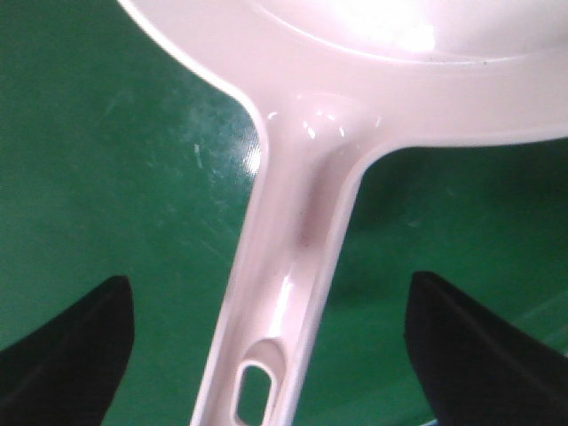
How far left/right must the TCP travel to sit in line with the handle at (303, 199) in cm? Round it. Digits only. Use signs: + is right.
+1
